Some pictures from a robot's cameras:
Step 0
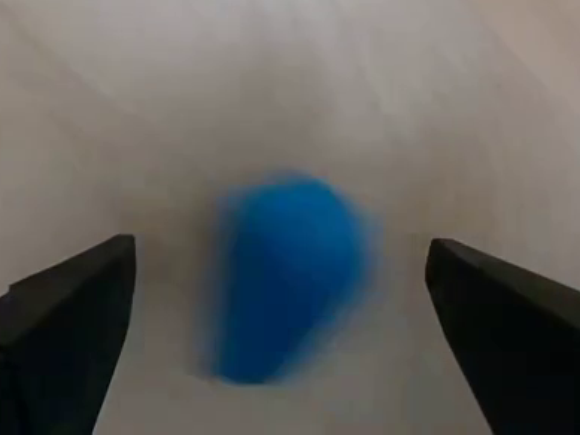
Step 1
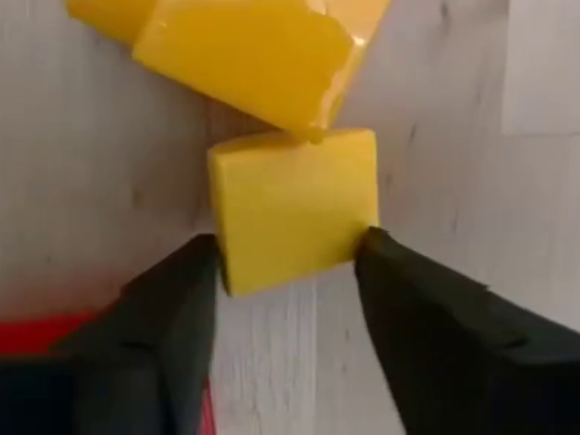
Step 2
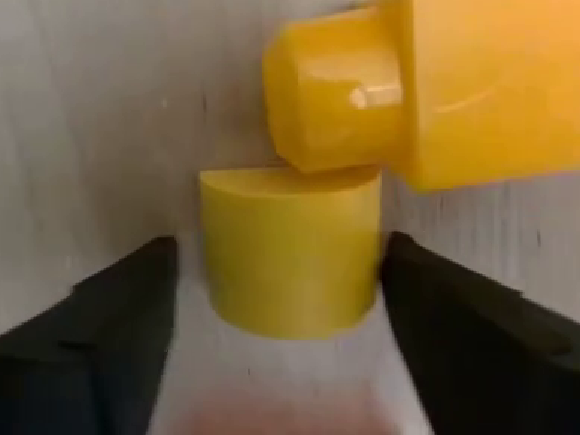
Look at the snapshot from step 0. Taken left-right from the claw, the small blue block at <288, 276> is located 3 millimetres to the right.
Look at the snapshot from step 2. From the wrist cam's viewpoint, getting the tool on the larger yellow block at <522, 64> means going up.
